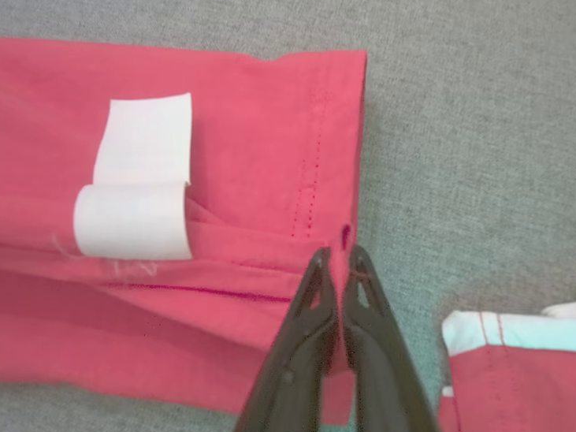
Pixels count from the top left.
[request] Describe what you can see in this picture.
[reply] A piece of red cloth with white patches on it lies on a grey, textured surface, and dark gripper fingers reach in from the bottom to its right edge. Another red item with a white and pale blue-green edge is partly visible in the lower right corner.
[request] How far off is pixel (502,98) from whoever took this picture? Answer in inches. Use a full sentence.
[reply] Relative to the camera, pixel (502,98) sits at a depth of 5.8 inches.
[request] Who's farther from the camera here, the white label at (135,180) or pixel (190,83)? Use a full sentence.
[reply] Between the white label at (135,180) and pixel (190,83), the one lying at greater depth is pixel (190,83).
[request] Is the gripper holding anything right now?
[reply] Yes, it is pinching the edge of the red fabric between its dark fingers.
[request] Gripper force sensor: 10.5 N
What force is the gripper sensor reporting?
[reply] 10.5 N
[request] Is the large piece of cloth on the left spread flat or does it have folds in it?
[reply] It has folds in it.
